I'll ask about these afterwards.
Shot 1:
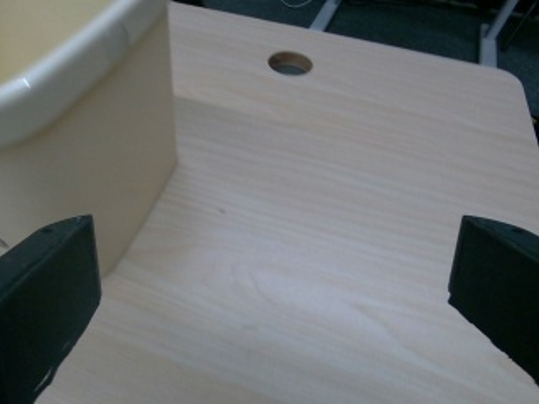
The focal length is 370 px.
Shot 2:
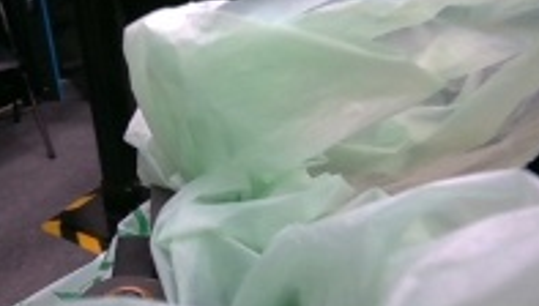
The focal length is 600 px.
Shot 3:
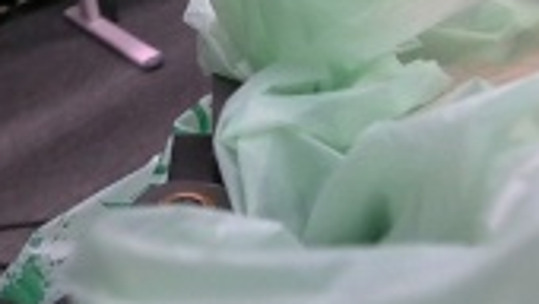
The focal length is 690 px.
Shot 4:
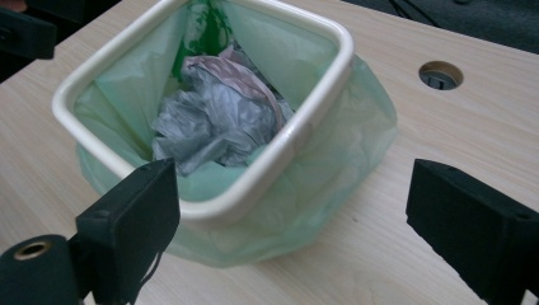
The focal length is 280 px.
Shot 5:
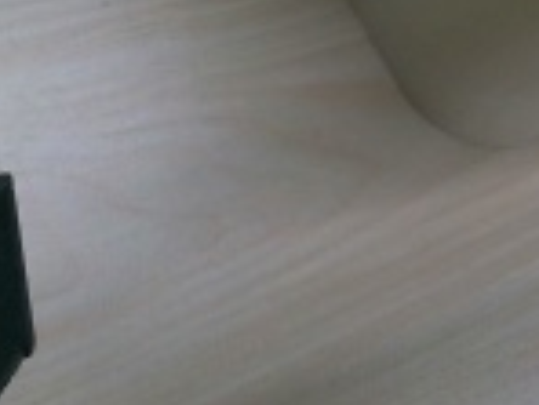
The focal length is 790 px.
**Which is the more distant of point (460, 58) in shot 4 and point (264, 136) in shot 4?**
point (460, 58) in shot 4

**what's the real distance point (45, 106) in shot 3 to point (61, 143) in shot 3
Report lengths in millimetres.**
around 201 millimeters

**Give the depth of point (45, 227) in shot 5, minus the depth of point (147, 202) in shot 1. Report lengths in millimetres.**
-85 millimeters

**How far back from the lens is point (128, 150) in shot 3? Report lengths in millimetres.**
around 1707 millimeters

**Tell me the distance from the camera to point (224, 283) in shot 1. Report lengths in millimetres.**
around 239 millimeters

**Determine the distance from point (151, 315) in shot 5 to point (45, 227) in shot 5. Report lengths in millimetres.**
around 30 millimeters

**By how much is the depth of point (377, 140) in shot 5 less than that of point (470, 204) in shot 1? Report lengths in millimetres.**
117 millimeters

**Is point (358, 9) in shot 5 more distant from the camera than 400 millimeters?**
no

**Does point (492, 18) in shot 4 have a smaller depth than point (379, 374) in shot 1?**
no

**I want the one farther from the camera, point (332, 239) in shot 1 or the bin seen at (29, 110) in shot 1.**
point (332, 239) in shot 1

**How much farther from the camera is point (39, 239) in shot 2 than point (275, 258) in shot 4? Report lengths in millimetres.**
1509 millimeters

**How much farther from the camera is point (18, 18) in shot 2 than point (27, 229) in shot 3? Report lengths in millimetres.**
745 millimeters

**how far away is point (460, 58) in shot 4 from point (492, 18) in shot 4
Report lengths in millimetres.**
around 1310 millimeters

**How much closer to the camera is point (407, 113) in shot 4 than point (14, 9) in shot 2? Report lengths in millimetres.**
1939 millimeters

